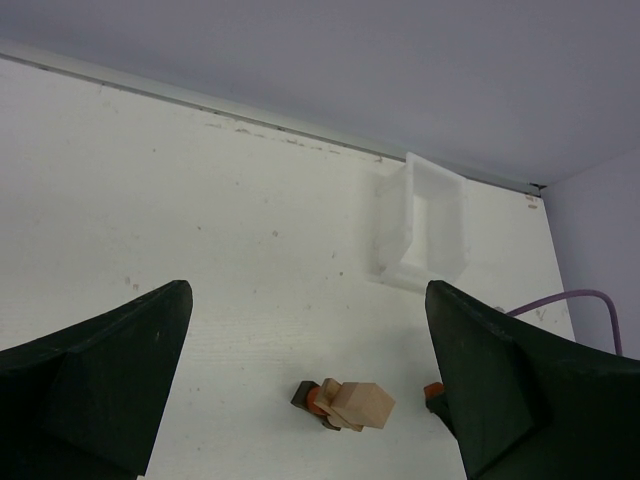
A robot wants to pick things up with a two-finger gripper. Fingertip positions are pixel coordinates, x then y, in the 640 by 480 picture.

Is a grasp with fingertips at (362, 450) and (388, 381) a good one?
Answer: Yes

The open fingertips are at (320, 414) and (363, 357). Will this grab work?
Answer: No

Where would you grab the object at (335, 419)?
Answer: [[346, 430], [375, 379]]

